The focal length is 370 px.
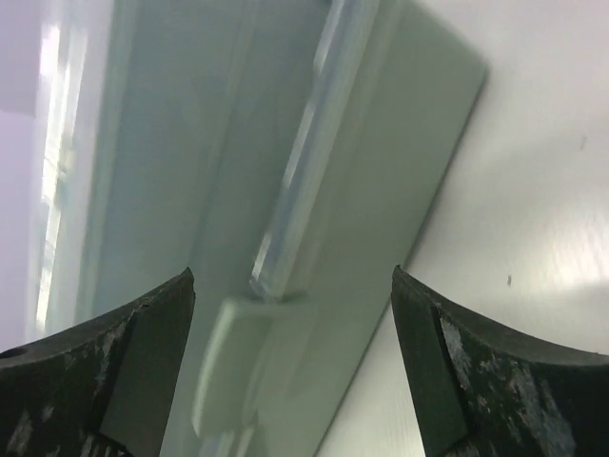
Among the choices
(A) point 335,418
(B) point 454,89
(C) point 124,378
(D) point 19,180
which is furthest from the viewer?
(D) point 19,180

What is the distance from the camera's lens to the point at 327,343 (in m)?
0.250

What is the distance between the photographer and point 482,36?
0.746 feet

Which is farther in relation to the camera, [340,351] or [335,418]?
[335,418]

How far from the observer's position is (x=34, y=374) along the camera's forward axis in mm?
62

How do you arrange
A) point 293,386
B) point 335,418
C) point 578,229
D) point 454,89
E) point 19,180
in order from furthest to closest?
point 19,180 > point 335,418 > point 293,386 > point 454,89 > point 578,229

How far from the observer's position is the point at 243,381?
8.21 inches

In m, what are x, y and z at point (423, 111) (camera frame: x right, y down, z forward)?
(0.064, -0.065, 0.203)

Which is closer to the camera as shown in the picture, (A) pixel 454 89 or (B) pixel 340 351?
(A) pixel 454 89

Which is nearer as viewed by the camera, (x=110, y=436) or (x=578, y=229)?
(x=110, y=436)

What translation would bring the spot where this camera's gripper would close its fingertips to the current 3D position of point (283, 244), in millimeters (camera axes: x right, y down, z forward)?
(-6, -13, 39)

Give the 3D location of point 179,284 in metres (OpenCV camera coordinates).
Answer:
(-0.045, 0.019, 0.132)

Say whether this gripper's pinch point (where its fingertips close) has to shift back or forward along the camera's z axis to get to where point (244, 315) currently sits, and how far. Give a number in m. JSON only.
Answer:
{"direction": "forward", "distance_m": 0.036}

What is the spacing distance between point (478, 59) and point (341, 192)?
0.116 metres

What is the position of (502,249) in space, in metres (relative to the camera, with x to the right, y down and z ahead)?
(0.109, 0.011, 0.206)

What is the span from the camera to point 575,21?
186 mm

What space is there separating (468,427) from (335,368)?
20.3cm

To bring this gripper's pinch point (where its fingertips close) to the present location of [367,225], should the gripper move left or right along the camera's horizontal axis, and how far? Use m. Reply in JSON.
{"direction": "right", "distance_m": 0.042}

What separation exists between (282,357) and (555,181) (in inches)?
6.91

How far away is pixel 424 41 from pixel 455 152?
0.259 feet

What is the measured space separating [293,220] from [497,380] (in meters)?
0.129

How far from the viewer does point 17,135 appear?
804 mm

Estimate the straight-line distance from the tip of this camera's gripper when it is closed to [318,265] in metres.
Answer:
0.061

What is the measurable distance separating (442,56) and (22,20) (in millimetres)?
723

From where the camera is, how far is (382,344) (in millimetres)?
276

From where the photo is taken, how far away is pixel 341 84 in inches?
6.56

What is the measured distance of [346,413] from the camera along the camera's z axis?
302 millimetres
